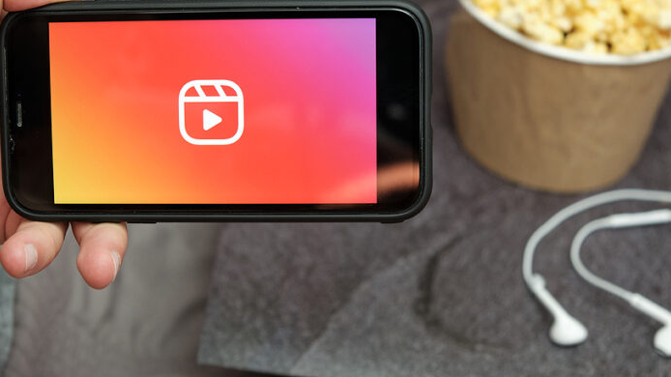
how long the black phone case in real life
1) 26 cm
2) 15 cm
-> 2)
Give an estimate of the overall length of the smartphone.
1) 32 cm
2) 15 cm
-> 2)
What depth would a depth sensor at the camera report for the black phone case?
1) 63 cm
2) 36 cm
-> 2)
I'm curious how wide the black phone case is.
1) 8 cm
2) 14 cm
-> 1)
I want to know how far the black phone case located at (x=233, y=6) is from the popcorn bucket located at (x=552, y=102).
1) 8 cm
2) 15 cm
-> 2)
